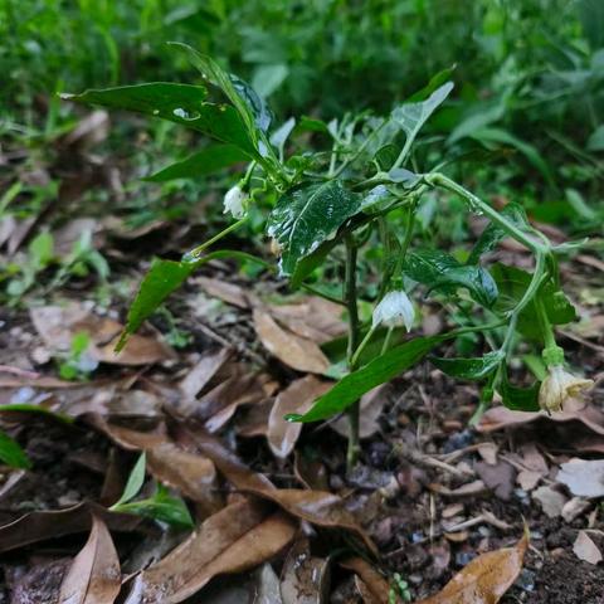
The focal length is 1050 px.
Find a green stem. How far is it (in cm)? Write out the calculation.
Position in the image: (351, 346)
Edges: (349, 233), (351, 467)
Size in pixels = sqrt((351 - 349)**2 + (467 - 233)**2) = 234 px
Actual size ~ 9.5 cm
Distance from the camera = focal length * actual size / size in pixels = 1050 * 9.5 / 234 = 42.6 cm
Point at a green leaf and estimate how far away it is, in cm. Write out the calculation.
Position in the image: (176, 110)
Edges: (63, 95), (247, 130)
Size in pixels = sqrt((247 - 63)**2 + (130 - 95)**2) = 187 px
Actual size ~ 6.2 cm
Distance from the camera = focal length * actual size / size in pixels = 1050 * 6.2 / 187 = 34.8 cm
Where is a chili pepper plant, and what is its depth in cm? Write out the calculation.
Position in the image: (355, 225)
Edges: (95, 89), (589, 384)
Size in pixels = sqrt((589 - 95)**2 + (384 - 89)**2) = 575 px
Actual size ~ 19.8 cm
Distance from the camera = focal length * actual size / size in pixels = 1050 * 19.8 / 575 = 36.2 cm
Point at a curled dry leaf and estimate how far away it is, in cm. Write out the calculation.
Position in the image: (286, 498)
Edges: (180, 436), (374, 546)
Size in pixels = sqrt((374 - 180)**2 + (546 - 436)**2) = 223 px
Actual size ~ 8.9 cm
Distance from the camera = focal length * actual size / size in pixels = 1050 * 8.9 / 223 = 41.9 cm
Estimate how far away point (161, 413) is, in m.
0.466
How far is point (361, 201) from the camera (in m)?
0.344
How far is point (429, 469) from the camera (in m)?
0.449
